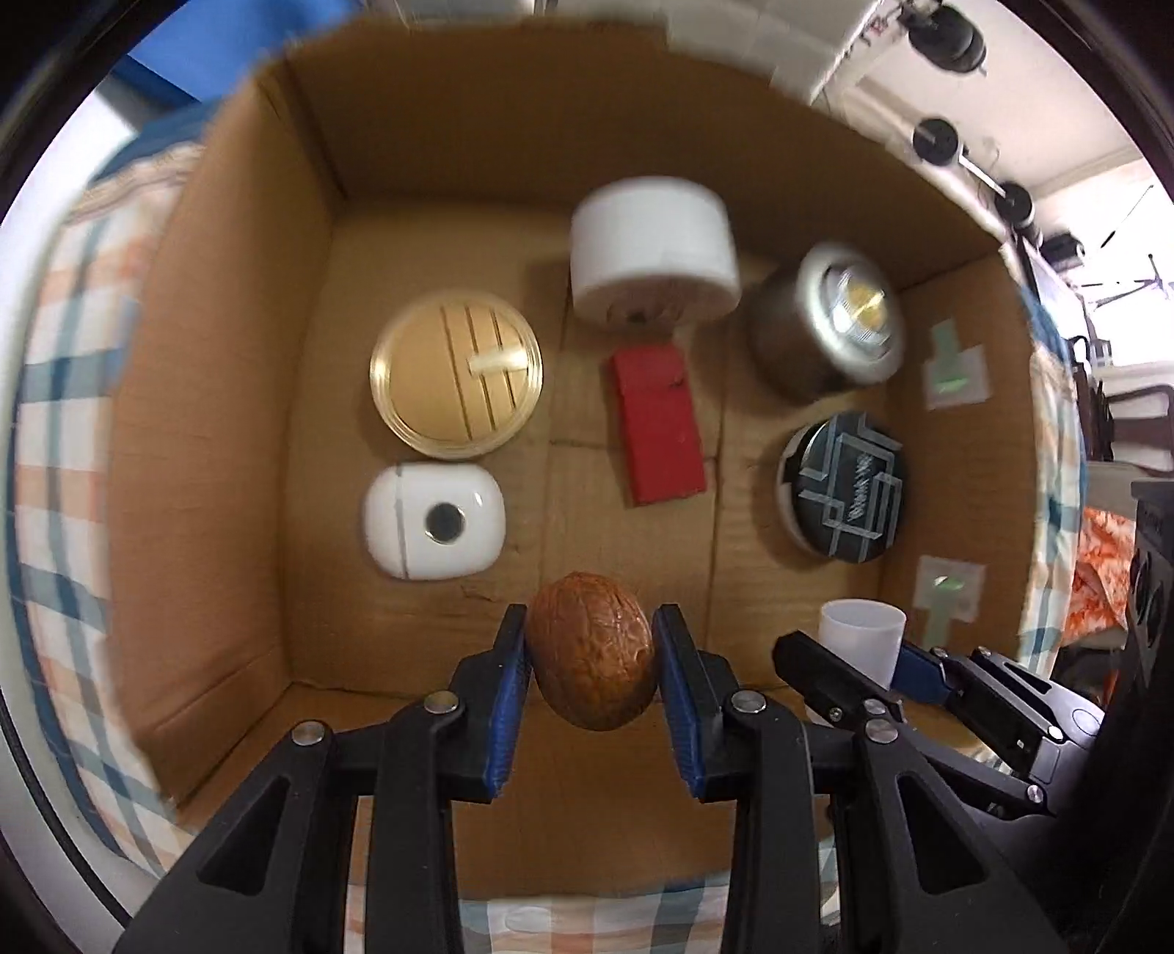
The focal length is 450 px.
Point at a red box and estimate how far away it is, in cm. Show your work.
Position in the image: (661, 426)
Edges: (645, 345), (671, 500)
Size in pixels = √((671 − 645)² + (500 − 345)²) = 157 px
Physical size ≈ 6.9 cm
Depth = focal length × physical size / size in pixels = 450 × 6.9 / 157 = 19.8 cm
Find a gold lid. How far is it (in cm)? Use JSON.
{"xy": [456, 375], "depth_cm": 15.0}
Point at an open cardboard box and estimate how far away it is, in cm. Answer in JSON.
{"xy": [221, 368], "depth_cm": 10.7}
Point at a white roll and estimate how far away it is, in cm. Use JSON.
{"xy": [654, 243], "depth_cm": 13.3}
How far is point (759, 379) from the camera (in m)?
0.208
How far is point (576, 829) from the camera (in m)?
0.110
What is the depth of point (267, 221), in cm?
10.9
